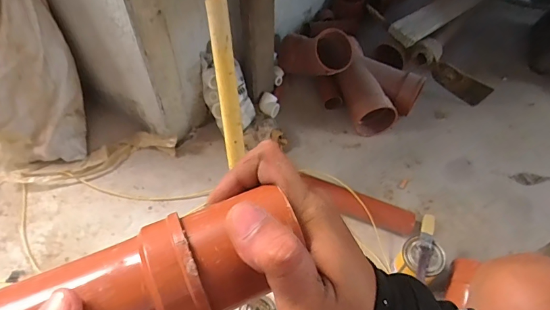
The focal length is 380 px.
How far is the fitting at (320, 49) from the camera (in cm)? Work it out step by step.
Endpoints: (278, 53), (354, 50)
Physical size ≈ 21.8 cm
Size in the image = √((354 − 278)² + (53 − 50)²) = 76 px
Depth = focal length × physical size ÷ size in the image = 380 × 21.8 ÷ 76 = 109.0 cm
